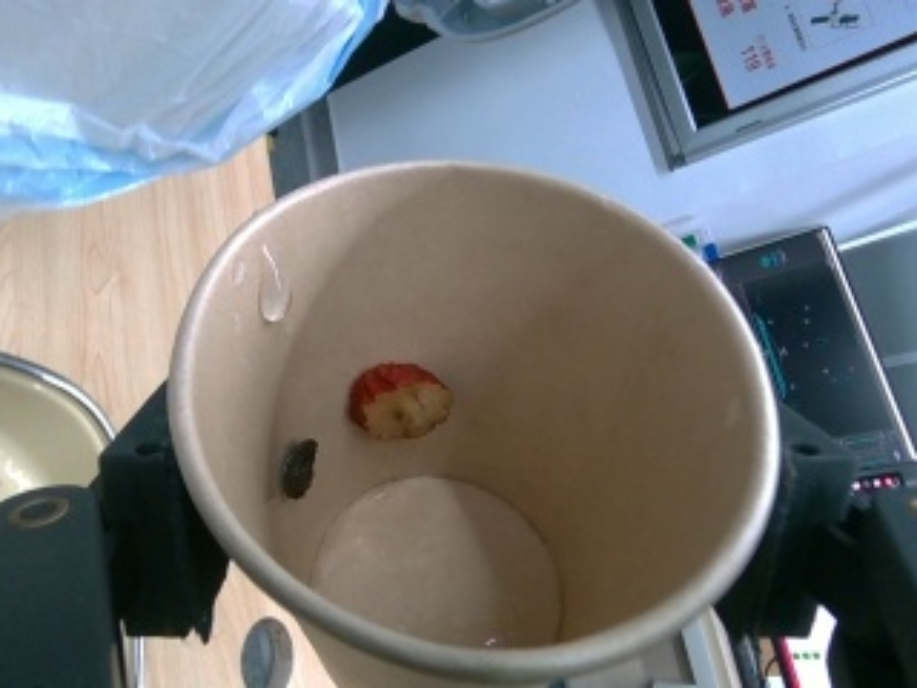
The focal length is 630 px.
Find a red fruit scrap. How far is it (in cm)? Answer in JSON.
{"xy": [402, 399], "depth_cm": 13.1}
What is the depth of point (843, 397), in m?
1.43
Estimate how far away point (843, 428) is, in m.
1.43
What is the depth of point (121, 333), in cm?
37.3
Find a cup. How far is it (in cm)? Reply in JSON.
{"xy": [474, 417], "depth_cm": 14.3}
